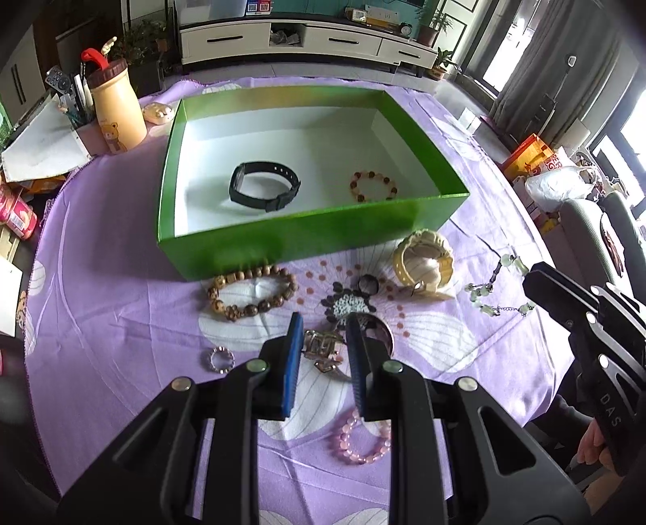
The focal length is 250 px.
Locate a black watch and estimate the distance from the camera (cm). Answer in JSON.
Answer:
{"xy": [265, 191], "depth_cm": 25.8}

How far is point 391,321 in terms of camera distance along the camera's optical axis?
0.715ft

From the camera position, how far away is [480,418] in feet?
0.158

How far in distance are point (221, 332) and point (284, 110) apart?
10.82 inches

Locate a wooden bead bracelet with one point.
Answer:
[252,293]

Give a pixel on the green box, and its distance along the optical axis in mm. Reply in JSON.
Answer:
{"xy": [307, 238], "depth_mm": 195}

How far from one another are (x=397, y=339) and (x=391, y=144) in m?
0.257

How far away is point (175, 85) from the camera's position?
328 mm

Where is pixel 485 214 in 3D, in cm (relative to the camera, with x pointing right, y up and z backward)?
(24.7, 6.4, -31.6)

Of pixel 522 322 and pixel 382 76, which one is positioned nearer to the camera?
pixel 522 322

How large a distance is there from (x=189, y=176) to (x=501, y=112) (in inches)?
94.56

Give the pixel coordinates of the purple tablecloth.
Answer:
(101, 315)

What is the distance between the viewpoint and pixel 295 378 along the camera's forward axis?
0.273 ft

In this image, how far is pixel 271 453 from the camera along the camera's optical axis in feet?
0.483

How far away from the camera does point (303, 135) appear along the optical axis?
0.312 meters

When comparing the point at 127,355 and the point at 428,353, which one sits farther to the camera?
the point at 428,353

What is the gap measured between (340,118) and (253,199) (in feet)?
0.646

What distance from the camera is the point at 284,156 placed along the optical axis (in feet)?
0.946

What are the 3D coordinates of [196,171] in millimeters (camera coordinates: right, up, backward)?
(-150, 101, -255)

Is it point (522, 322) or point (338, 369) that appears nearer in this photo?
point (338, 369)

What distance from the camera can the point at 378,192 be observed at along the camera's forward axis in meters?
0.283
